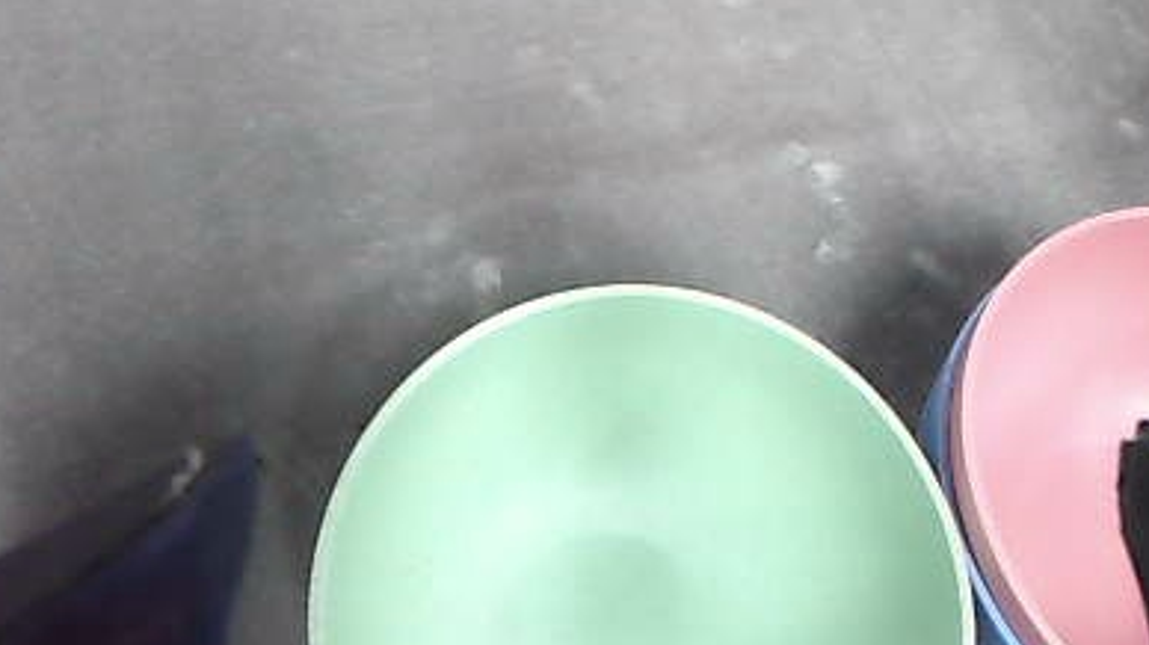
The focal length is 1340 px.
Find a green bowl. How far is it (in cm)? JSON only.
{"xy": [641, 610], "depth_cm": 36.8}
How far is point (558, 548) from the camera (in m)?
0.370
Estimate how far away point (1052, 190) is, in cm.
48.4
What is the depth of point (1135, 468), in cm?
13.1
